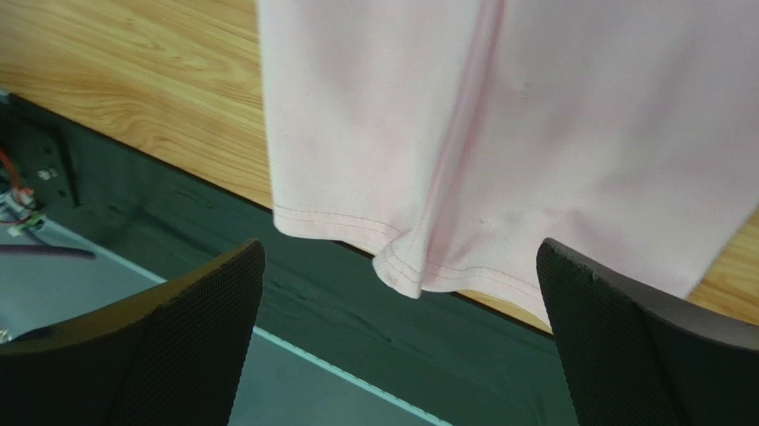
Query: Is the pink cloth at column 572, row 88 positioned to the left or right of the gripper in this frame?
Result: right
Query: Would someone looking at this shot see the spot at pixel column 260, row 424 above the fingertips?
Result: no
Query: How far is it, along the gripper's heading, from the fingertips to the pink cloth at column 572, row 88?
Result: 61 mm
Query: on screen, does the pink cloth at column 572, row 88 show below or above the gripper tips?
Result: above
